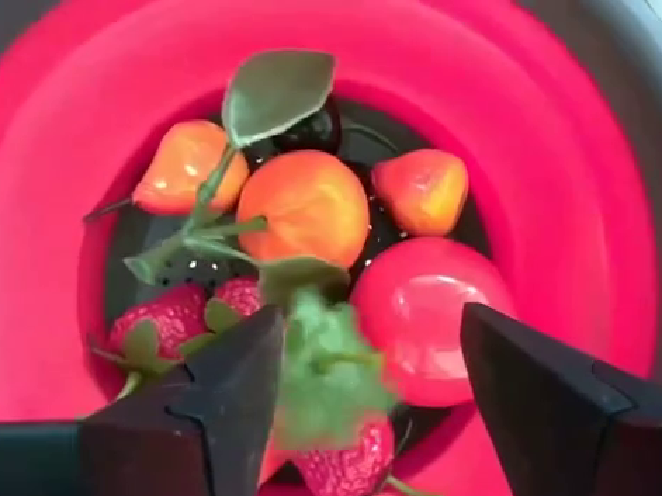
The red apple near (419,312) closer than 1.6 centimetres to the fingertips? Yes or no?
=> no
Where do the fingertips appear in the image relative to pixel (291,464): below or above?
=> above
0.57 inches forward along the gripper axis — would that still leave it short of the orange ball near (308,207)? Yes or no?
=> yes
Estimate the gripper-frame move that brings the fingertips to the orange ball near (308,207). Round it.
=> left by 2 centimetres / up by 2 centimetres / forward by 3 centimetres
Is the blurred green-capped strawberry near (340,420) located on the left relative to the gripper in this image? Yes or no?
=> yes
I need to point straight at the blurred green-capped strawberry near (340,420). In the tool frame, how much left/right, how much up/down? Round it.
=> left by 1 centimetre and down by 4 centimetres
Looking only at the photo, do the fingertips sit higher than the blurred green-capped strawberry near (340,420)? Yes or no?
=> yes
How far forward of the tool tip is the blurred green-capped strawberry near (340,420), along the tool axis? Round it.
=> 1 centimetre
